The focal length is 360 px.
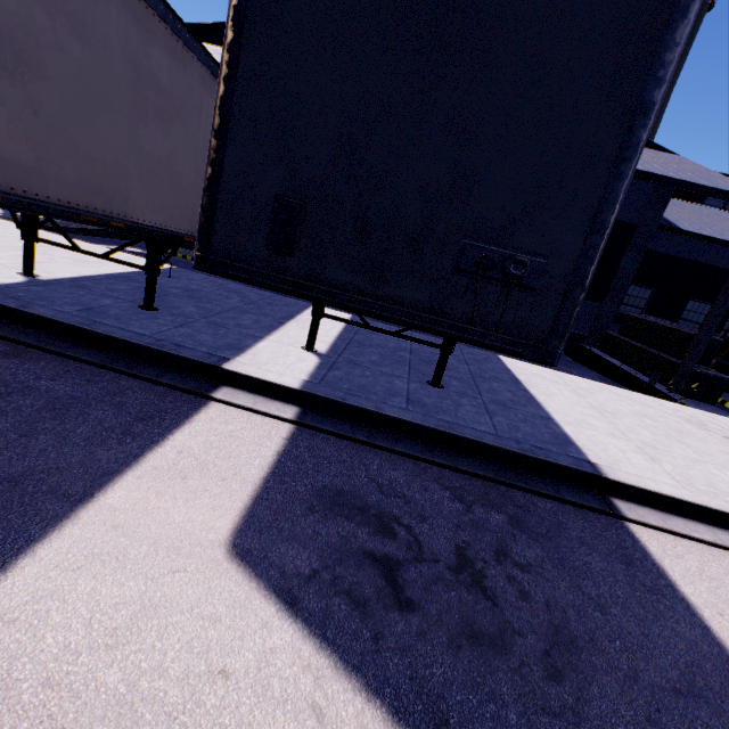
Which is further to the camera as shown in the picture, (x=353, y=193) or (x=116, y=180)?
(x=116, y=180)

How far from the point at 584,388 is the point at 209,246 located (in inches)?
339

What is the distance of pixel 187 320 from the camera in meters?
6.11

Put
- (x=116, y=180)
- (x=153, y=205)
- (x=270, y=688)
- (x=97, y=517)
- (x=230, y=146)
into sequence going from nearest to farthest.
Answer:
(x=270, y=688) < (x=230, y=146) < (x=97, y=517) < (x=116, y=180) < (x=153, y=205)

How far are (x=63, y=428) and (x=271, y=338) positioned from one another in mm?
3338

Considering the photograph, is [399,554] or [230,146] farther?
[399,554]

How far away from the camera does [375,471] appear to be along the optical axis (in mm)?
3900

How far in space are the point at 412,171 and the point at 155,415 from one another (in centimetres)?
346

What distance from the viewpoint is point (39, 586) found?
2.08 metres

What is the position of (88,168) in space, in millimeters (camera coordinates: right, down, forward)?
(-3153, -2243, 4160)

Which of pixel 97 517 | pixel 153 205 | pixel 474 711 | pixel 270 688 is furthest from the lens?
pixel 153 205

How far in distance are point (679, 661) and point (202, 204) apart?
4.68 meters

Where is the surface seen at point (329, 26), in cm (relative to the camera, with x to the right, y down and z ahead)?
(-20, -199, 215)

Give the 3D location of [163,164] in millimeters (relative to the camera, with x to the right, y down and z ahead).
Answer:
(-2911, -2894, 5277)

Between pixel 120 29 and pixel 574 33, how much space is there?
4807 millimetres

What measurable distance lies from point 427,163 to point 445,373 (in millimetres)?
5004

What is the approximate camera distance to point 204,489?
10.1 ft

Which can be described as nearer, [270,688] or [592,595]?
[270,688]

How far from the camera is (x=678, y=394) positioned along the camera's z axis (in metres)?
11.7

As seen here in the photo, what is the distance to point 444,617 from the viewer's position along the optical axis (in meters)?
2.51

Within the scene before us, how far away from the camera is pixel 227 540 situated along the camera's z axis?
8.73ft

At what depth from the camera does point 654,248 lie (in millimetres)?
21000

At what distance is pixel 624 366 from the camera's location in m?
14.4
